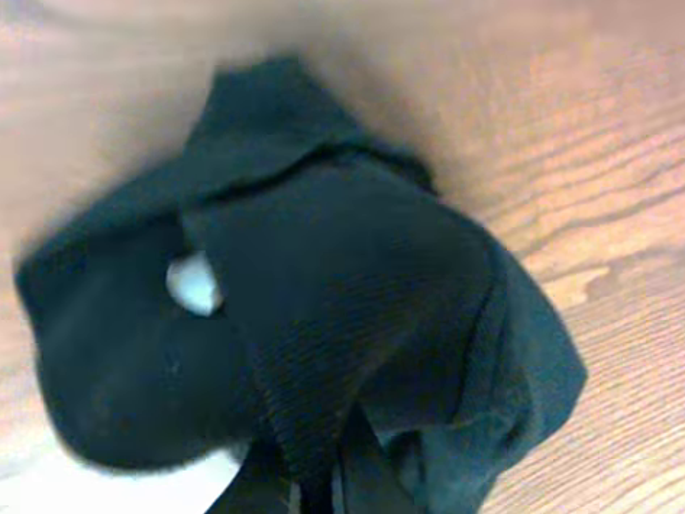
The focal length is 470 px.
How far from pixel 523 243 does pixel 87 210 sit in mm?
259

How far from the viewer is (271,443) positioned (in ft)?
0.236

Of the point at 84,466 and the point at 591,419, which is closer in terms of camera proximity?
the point at 84,466

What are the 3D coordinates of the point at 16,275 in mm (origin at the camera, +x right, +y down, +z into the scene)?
(-175, 10, 242)

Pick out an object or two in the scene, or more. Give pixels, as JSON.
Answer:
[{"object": "clothes", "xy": [336, 314]}]

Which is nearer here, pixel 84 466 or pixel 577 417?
pixel 84 466

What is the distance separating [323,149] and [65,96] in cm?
15.0

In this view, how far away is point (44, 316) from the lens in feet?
0.775

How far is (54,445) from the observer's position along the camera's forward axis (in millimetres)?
239

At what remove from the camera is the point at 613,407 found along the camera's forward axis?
301 millimetres

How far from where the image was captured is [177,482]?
0.249m

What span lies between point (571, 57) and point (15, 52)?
13.60 inches

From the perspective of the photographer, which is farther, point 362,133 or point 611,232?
point 611,232

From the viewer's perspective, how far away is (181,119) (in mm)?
268

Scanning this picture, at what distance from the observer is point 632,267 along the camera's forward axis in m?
0.313

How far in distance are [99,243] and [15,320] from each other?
64 mm

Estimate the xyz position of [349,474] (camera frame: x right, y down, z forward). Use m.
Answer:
(0.001, 0.029, 0.063)

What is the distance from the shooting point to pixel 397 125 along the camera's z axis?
0.959 feet
